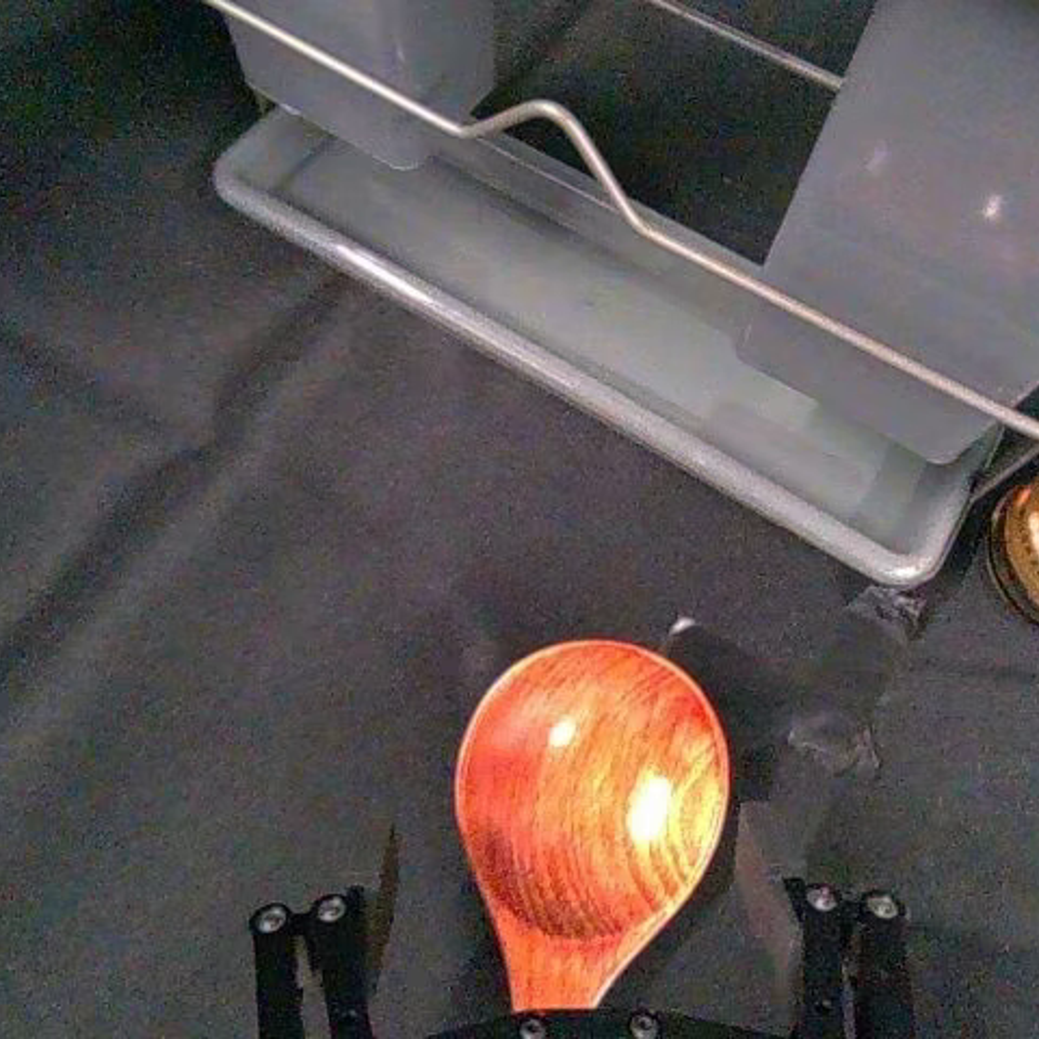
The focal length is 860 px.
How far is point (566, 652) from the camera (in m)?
0.200
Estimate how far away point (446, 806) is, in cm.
22.0
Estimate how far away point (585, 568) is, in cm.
23.8
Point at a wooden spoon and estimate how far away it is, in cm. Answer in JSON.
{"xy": [589, 788], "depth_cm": 19.9}
